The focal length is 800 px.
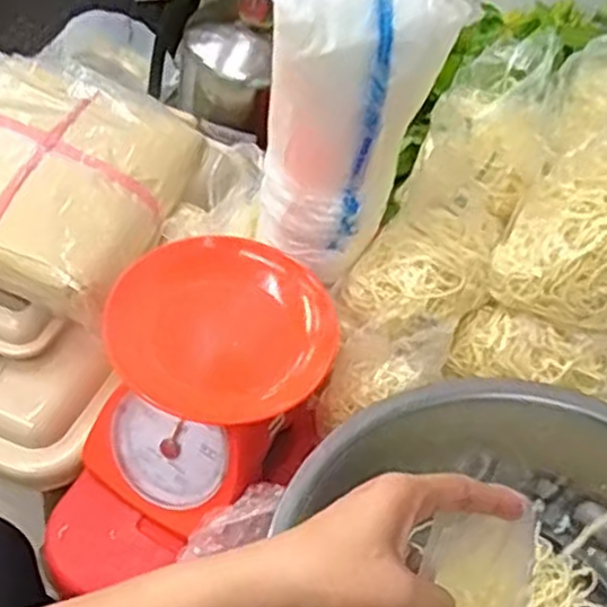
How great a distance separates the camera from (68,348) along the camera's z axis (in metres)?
0.704

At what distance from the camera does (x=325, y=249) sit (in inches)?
26.78

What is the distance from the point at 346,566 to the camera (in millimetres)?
379

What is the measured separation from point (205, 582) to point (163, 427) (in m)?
0.283

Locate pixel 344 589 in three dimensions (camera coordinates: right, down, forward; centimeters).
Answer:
(2.0, 13.8, 37.5)

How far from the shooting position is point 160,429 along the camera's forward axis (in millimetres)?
641

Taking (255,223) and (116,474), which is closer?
(116,474)

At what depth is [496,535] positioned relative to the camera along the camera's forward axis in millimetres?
490

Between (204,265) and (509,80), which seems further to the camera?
(509,80)

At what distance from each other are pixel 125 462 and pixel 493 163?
37.8 centimetres

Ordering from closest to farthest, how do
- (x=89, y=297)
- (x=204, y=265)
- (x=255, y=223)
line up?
(x=204, y=265) < (x=89, y=297) < (x=255, y=223)

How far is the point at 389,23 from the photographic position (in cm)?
57.2

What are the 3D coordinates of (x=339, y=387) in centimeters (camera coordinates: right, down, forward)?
(2.7, 7.0, 65.7)

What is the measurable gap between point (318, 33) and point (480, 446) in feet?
1.118

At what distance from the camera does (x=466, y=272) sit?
0.685m

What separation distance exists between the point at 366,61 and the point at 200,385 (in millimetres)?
239

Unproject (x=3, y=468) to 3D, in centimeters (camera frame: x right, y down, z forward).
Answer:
(-26.9, 14.7, 68.2)

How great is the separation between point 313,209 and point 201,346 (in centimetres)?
14.8

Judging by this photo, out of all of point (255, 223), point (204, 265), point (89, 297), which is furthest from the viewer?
point (255, 223)

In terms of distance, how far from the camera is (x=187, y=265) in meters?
0.590

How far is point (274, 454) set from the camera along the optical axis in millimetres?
674

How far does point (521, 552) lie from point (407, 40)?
33.8 centimetres

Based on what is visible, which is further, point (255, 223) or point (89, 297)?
point (255, 223)
